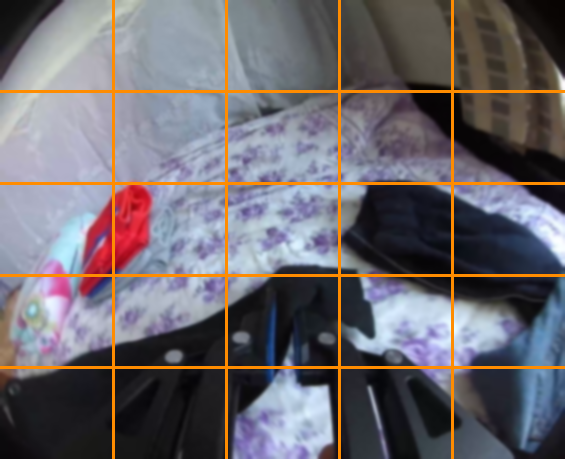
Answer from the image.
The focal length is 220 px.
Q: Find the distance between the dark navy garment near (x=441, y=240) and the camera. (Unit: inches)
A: 7.5 inches.
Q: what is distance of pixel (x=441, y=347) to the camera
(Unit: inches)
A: 5.4 inches.
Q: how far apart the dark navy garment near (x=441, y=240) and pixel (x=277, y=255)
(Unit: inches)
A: 8.1 inches.
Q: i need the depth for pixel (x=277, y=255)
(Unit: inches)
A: 11.5 inches.
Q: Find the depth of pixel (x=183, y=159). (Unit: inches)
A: 18.1 inches.
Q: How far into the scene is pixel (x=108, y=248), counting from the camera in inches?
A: 10.7 inches.
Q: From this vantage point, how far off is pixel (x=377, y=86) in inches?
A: 17.9 inches.
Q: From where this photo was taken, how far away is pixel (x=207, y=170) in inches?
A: 17.1 inches.
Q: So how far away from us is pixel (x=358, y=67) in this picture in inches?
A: 17.7 inches.
